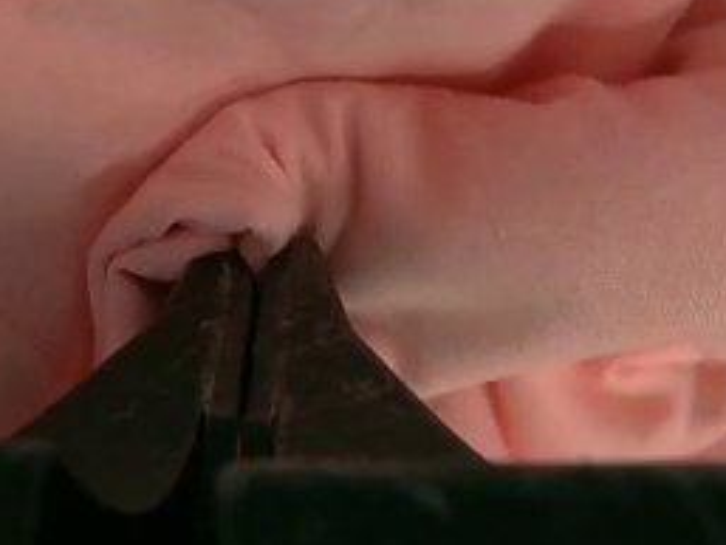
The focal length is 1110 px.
Depth to the spot at pixel (x=405, y=156), please. I need it in centimetres. Reply in plain English.
13.4 centimetres from the camera.
Check whether the distance from the camera to the spot at pixel (x=7, y=272) is below 30 centimetres. Return a boolean.
True
Now find how far the spot at pixel (x=442, y=272) is from the spot at pixel (x=645, y=210). I need it in centimetres. Reply in plain English.
Somewhere around 2.5 centimetres.
Has the spot at pixel (x=368, y=424) got more than 15 centimetres of space between it and the camera? Return a boolean.
False
How far would I have to move to get from the spot at pixel (x=24, y=362) to the spot at pixel (x=331, y=385) in a straight line? I need it in centimetres. Reply in plain English.
5.8 centimetres or so.
